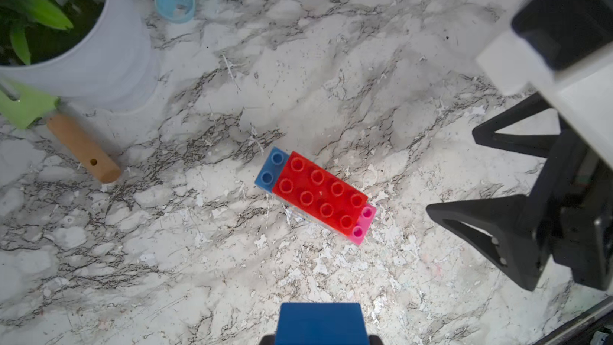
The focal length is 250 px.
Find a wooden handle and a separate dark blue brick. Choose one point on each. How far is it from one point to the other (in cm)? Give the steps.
Wooden handle: at (90, 154), depth ≈ 25.7 cm
Separate dark blue brick: at (273, 166), depth ≈ 18.8 cm
Gap across the image ≈ 20.2 cm
Depth gap = 25.7 − 18.8 = 6.9 cm
Straight-line distance = √(gap across the image² + depth gap²) = √(20.2² + 6.9²) = 21.3 cm
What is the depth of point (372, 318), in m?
0.318
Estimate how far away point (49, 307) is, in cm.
26.9
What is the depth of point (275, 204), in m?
0.306
